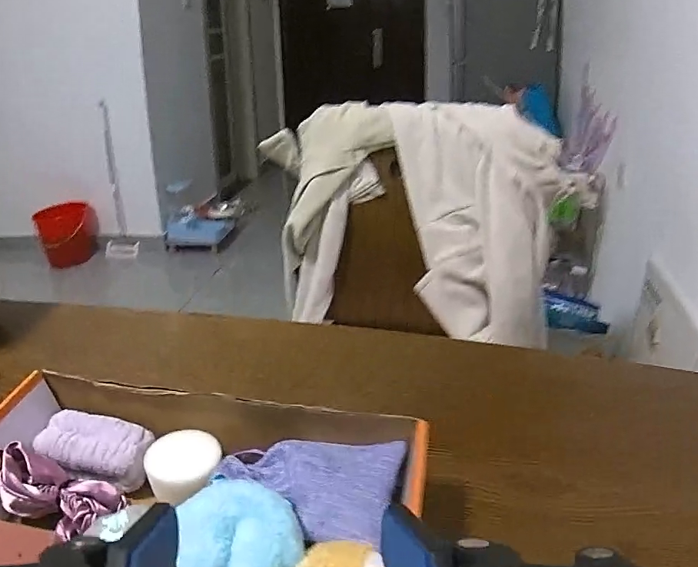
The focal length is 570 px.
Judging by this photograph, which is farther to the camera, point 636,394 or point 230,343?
point 230,343

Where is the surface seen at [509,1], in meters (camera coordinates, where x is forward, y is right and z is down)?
(2.558, 0.824, -1.441)

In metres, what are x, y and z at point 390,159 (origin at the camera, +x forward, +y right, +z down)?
(1.103, 0.084, -0.244)

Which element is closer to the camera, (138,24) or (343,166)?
(343,166)

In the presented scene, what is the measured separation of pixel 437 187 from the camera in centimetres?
107.6

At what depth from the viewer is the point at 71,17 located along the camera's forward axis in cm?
243.6

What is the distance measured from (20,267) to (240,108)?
6.519 ft

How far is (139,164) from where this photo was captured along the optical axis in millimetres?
2757

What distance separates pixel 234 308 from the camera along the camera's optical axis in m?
2.345

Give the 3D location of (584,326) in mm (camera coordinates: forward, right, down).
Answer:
(1687, 740, 109)

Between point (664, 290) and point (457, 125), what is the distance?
645mm

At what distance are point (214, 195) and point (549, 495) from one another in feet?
11.022

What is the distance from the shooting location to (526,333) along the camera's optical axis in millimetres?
1073

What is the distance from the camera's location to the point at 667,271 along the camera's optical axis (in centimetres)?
125.1

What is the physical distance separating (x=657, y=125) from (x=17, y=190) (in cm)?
310.4

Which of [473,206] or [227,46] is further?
[227,46]

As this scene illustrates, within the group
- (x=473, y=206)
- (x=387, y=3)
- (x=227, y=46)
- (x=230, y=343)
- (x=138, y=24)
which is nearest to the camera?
(x=230, y=343)

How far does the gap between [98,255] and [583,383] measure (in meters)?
2.843

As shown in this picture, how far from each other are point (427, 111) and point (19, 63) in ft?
8.320

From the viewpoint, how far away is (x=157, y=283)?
2.565 meters

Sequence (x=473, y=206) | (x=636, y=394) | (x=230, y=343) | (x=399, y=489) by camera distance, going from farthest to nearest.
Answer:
1. (x=473, y=206)
2. (x=230, y=343)
3. (x=636, y=394)
4. (x=399, y=489)

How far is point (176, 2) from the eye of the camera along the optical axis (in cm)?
280.3

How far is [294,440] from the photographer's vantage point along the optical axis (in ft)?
1.334
